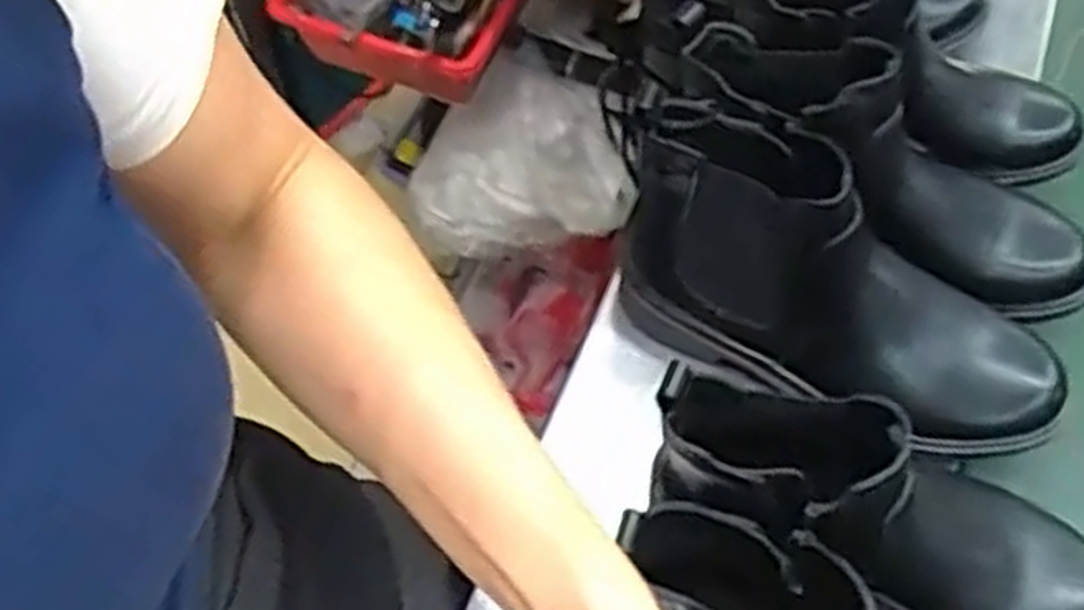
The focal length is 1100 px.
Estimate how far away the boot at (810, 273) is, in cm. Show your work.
Edges: (629, 215), (1067, 384)
Physical size ≈ 25.7 cm
Size in pixels = √((1067 − 629)² + (384 − 215)²) = 469 px
Distance = focal length × physical size / size in pixels = 1100 × 25.7 / 469 = 60.3 cm
